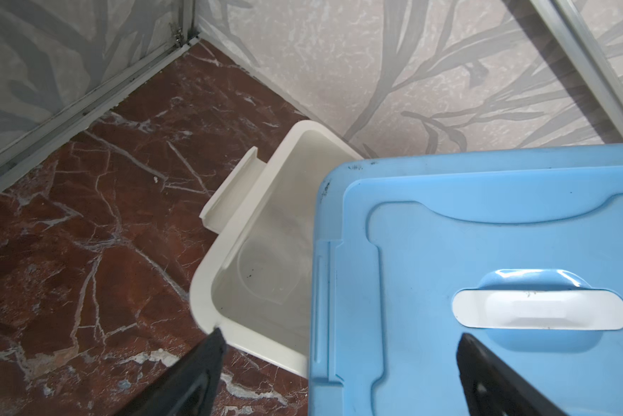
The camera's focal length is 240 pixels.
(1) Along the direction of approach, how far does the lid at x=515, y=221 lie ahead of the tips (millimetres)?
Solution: Approximately 85 millimetres.
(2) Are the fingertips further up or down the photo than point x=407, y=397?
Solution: Up.
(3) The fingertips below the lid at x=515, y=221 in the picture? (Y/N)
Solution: Y.
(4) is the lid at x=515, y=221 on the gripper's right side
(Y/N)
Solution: Y.
